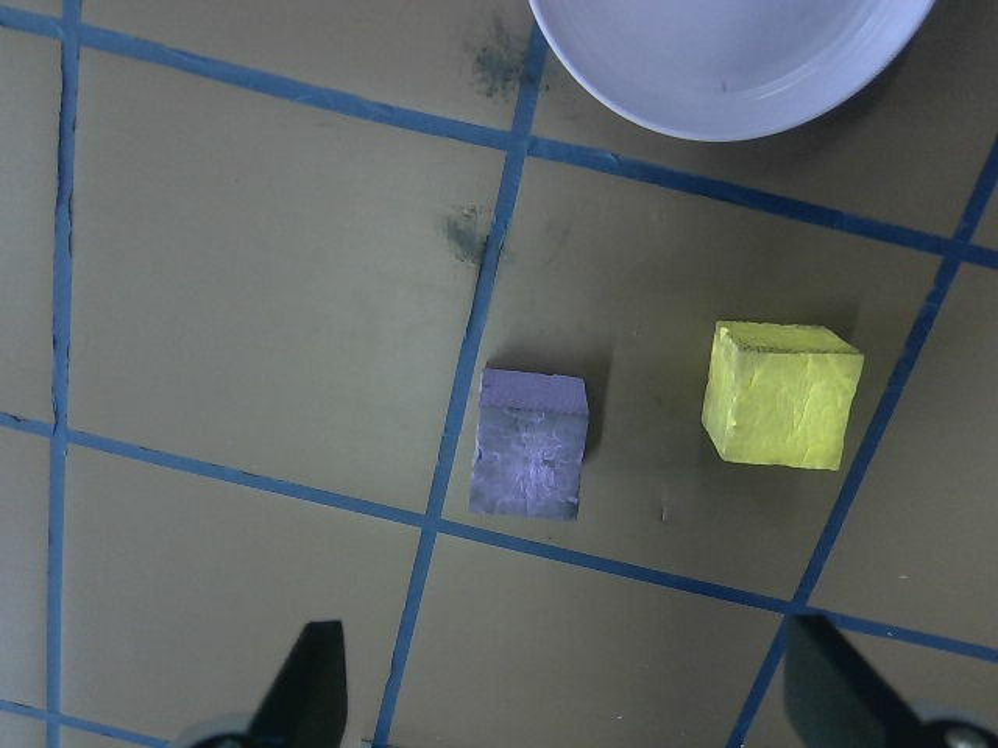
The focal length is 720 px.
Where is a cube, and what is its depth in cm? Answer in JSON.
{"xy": [782, 381], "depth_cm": 35.4}
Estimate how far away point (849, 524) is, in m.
0.44
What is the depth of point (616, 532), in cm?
45.2
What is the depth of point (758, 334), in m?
0.38
